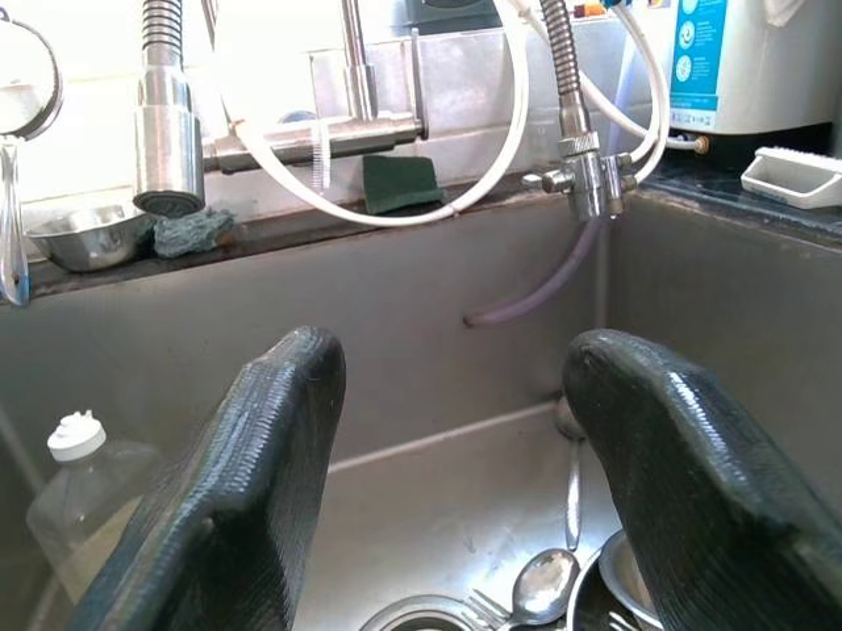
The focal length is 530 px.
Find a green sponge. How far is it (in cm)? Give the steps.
Location: (399, 183)
Edges: (365, 186), (435, 172)
Apparent size = sqrt((435 - 365)**2 + (186 - 172)**2) = 71 px
Physical size ~ 6.1 cm
Depth = focal length * physical size / apparent size = 530 * 6.1 / 71 = 45.5 cm
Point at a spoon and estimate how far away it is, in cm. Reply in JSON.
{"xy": [542, 590], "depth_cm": 34.7}
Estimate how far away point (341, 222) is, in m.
0.421
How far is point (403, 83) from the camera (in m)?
0.421
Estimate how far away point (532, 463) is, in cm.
46.6
